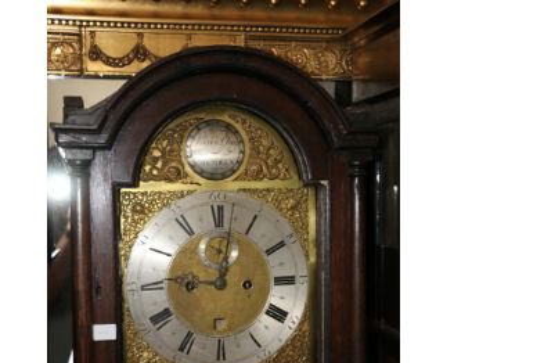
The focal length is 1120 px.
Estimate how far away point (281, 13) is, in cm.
212.5
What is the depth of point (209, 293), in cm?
175.5
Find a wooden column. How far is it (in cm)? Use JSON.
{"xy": [82, 291], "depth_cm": 171.0}
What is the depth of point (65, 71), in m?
2.07
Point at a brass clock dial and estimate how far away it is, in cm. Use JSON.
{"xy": [216, 281], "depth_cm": 175.2}
